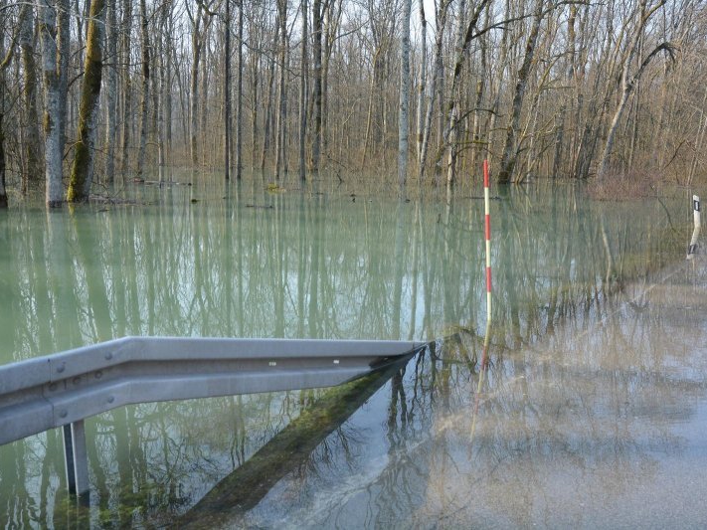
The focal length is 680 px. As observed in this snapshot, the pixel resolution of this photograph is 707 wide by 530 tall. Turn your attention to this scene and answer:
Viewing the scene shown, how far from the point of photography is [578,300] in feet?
29.6

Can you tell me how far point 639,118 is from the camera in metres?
44.6

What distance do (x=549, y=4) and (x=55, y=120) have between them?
953 inches

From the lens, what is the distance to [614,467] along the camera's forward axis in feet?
13.6

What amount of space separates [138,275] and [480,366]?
554 cm

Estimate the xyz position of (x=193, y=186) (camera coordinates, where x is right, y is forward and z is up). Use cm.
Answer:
(-654, 2785, 321)

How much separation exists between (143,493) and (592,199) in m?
25.2

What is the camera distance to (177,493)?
373cm

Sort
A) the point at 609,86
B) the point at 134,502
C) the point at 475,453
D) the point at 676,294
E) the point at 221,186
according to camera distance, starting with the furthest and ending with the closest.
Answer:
the point at 609,86, the point at 221,186, the point at 676,294, the point at 475,453, the point at 134,502

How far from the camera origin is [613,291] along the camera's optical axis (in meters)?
9.62

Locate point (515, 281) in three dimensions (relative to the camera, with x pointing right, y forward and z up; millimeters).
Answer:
(2438, 10182, -254)

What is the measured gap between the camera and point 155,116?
33466mm

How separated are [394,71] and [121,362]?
57614 millimetres

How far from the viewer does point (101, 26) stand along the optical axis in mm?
19048

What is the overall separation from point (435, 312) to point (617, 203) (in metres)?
19.2

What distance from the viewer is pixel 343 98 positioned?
50.0 meters

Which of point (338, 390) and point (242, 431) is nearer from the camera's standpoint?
point (242, 431)

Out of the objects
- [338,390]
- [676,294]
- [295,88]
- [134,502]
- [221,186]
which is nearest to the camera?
[134,502]

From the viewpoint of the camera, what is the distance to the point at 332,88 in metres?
52.4

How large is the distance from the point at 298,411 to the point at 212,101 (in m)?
52.9

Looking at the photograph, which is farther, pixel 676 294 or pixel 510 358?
pixel 676 294

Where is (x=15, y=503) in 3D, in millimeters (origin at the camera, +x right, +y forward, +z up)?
(-1783, 3612, -1259)

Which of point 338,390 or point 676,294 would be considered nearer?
point 338,390
